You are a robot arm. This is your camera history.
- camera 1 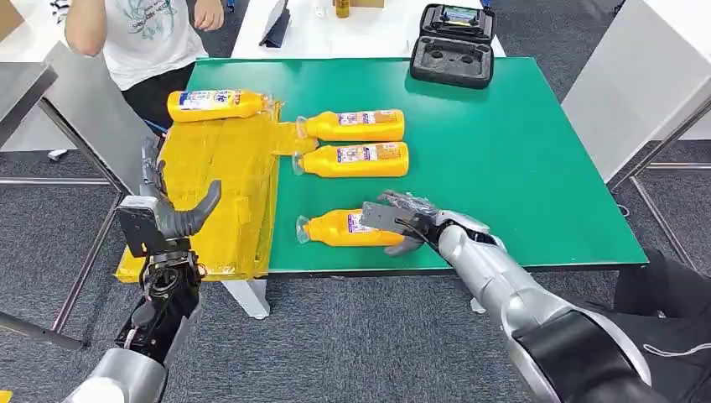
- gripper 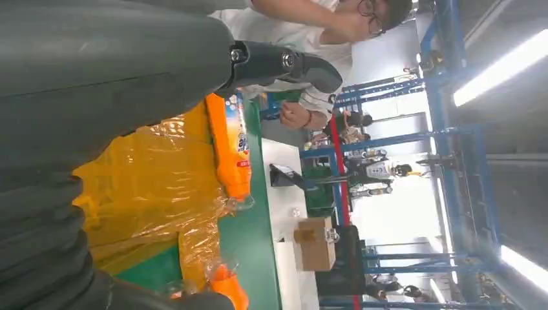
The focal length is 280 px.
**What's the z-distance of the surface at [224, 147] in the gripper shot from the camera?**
Approximately 0.565 metres.

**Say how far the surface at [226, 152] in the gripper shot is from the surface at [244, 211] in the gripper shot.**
Approximately 0.216 metres.

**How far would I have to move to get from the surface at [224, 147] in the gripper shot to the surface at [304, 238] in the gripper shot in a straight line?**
Approximately 0.703 metres.

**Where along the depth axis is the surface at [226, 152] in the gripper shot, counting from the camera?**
Approximately 0.565 metres.

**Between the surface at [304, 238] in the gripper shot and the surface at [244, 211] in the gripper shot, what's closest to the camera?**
The surface at [244, 211] in the gripper shot.

